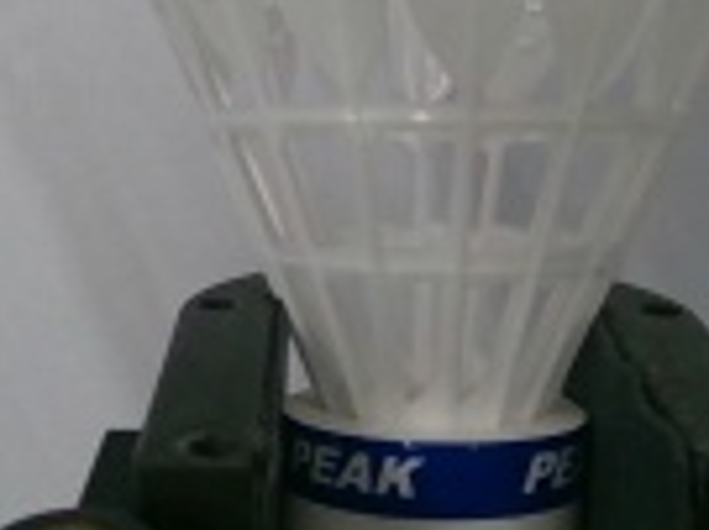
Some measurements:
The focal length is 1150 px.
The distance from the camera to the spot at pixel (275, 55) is 7.7 cm.
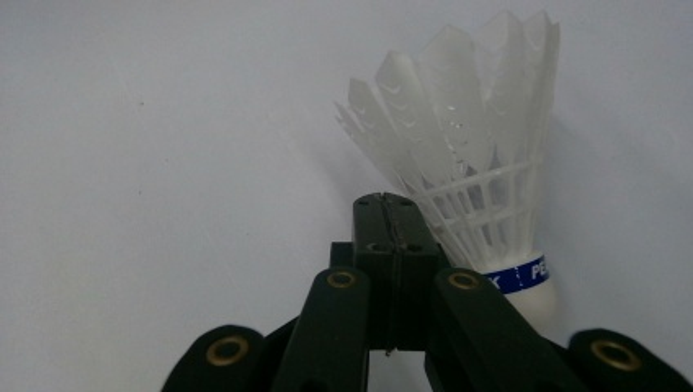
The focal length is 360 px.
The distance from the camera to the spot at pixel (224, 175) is 13.4 cm.
